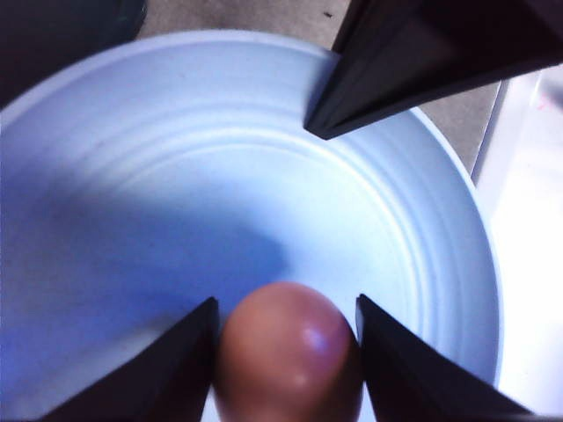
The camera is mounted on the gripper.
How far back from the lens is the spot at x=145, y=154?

~14.3 cm

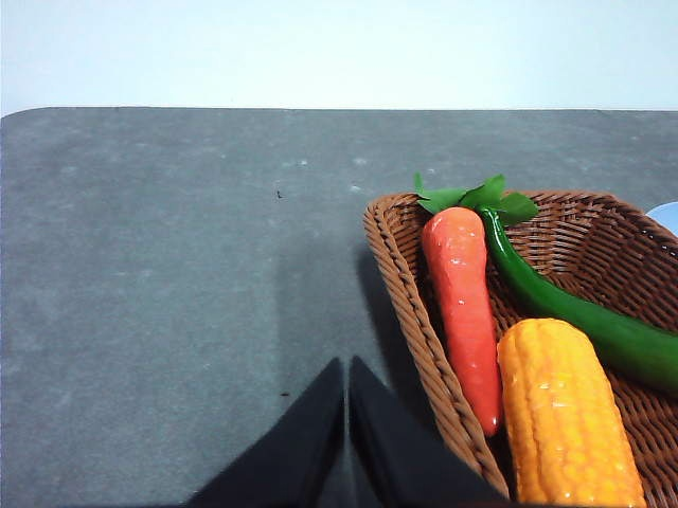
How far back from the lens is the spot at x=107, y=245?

~38.4 cm

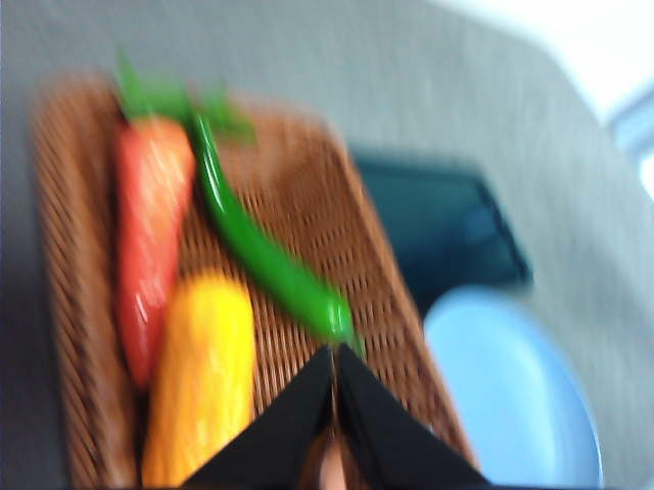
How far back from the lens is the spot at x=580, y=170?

~77.5 cm

